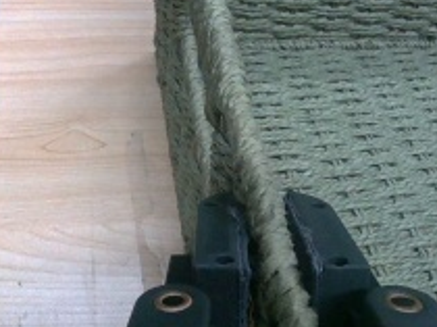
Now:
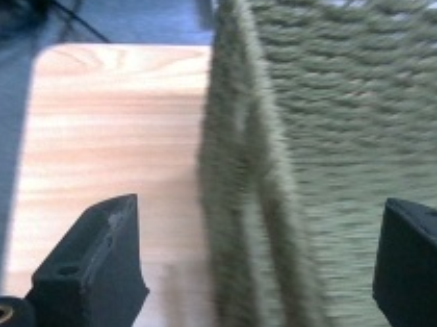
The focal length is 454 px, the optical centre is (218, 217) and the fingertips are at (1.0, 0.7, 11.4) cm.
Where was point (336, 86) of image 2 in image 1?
out of view
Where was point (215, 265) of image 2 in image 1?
[172, 133]
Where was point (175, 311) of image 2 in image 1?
[137, 169]
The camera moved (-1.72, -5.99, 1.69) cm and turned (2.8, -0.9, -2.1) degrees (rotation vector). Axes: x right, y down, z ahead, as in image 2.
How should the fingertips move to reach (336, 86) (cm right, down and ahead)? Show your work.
Same point in image 1: out of view, so can't triangulate
Estimated depth ~ 24.0 cm
Right of the camera = (x - centre x) * depth / focal length = (336 - 218) * 24.0 / 454 = 6.2 cm
Down from the camera = (y - centre y) * depth / focal length = (86 - 217) * 24.0 / 454 = -6.9 cm
Offset = (right, down, depth) - fingertips = (6.2, -6.9, 24.0) - (1.0, 0.7, 11.4) = (5.2, -7.6, 12.6) cm
Is that point where the fingertips would close? no
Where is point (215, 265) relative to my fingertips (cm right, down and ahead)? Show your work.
Same point in image 1: (172, 133)
Lens distortion: small
Corrected for the turn = (172, 133) rotated by (-2.8, 0.9, 2.1) degrees = (182, 154)
Shift in y = 154 - 265 = -111 px
Pixels from centre = 154 - 217 = -63 px
Depth = (focal length * move down - pixels from centre * move ahead) / shift = (454 * (-5.99) - (-63) * 1.69) / (-111) = (-2719.46 - (-106.47)) / (-111) = -2612.99 / (-111) = 23.5 cm
Right of the camera = (x - centre x) * depth / focal length = (215 - 218) * 23.5 / 454 = -0.2 cm
Down from the camera = (y - centre y) * depth / focal length = (265 - 217) * 23.5 / 454 = 2.5 cm
Offset = (right, down, depth) - fingertips = (-0.2, 2.5, 23.5) - (1.0, 0.7, 11.4) = (-1.2, 1.8, 12.1) cm
Is that point where the fingertips would close? no
